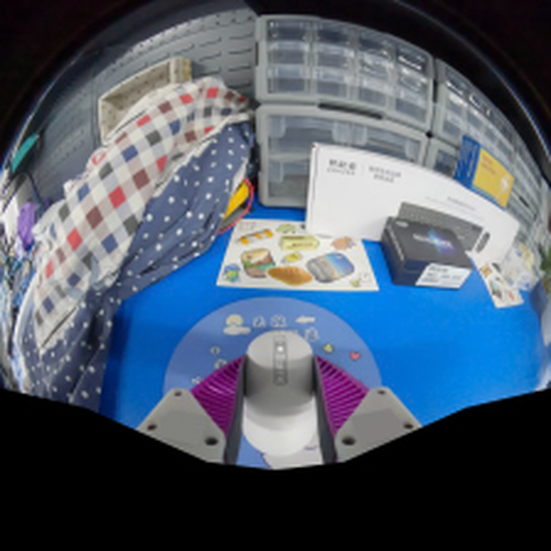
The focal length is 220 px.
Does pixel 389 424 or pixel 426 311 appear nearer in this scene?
pixel 389 424

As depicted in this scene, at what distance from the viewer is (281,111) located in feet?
0.82

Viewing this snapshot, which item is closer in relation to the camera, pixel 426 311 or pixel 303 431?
pixel 303 431

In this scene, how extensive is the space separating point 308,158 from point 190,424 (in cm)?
35.0

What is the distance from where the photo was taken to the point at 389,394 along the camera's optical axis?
0.09 meters

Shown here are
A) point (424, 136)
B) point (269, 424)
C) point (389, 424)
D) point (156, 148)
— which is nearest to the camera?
point (389, 424)

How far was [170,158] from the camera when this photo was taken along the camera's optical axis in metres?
0.23

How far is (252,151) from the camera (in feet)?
1.03

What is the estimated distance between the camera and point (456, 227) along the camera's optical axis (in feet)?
0.89

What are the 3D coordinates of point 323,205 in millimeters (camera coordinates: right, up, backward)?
(68, 99, -292)

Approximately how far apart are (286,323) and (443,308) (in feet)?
0.76

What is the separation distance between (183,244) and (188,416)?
23.1 cm

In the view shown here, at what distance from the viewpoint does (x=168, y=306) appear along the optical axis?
0.24 m

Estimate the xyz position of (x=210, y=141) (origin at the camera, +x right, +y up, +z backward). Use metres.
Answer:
(-0.091, 0.186, -0.248)

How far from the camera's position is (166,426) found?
63 mm

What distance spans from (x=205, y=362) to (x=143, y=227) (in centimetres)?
17.3

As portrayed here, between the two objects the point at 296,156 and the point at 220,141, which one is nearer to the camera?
the point at 220,141

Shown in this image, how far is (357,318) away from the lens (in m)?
0.23

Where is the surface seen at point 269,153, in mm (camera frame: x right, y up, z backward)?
(-10, 192, -303)

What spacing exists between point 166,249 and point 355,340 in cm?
24.9

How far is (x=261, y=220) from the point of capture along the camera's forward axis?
1.189ft

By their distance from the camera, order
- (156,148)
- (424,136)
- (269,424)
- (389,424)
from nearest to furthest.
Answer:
(389,424), (269,424), (156,148), (424,136)

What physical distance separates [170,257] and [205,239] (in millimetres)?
53
